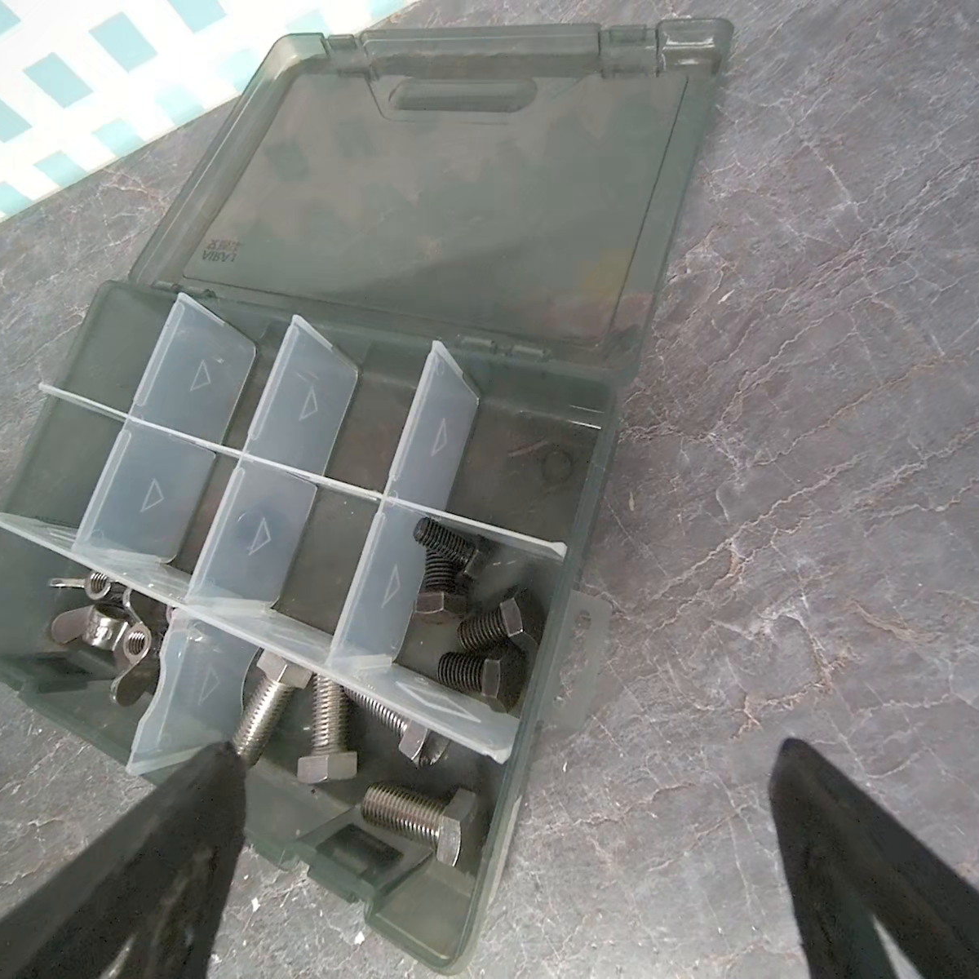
The grey organiser box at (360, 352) is located 216 millimetres from the end effector's fingertips.
Measured against the lid and the shiny silver hex-head screw at (403, 810), the gripper tips sit closer to the shiny silver hex-head screw.
